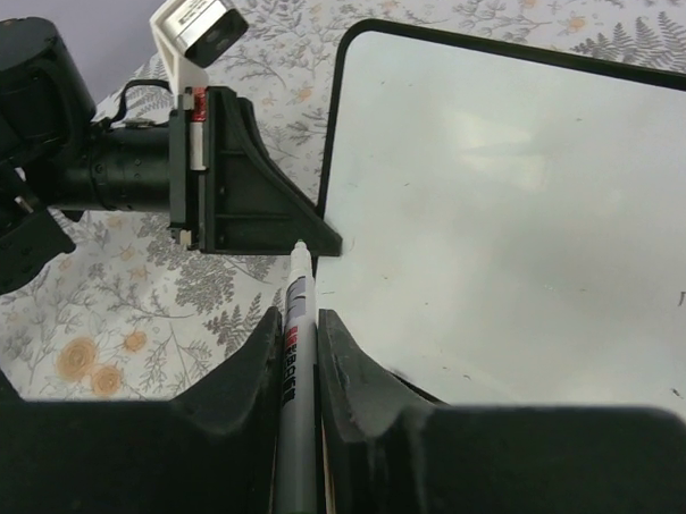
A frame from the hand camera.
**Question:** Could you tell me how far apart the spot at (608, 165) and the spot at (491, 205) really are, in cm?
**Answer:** 5.7 centimetres

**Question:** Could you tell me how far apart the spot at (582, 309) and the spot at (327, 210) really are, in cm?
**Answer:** 14.9 centimetres

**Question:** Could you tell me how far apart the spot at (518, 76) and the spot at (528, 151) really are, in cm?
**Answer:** 3.4 centimetres

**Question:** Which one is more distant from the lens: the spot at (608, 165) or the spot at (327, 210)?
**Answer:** the spot at (327, 210)

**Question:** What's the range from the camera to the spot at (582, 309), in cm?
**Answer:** 24.5 centimetres

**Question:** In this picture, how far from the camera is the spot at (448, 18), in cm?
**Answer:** 53.0 centimetres

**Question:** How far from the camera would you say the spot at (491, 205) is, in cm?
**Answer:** 25.9 centimetres

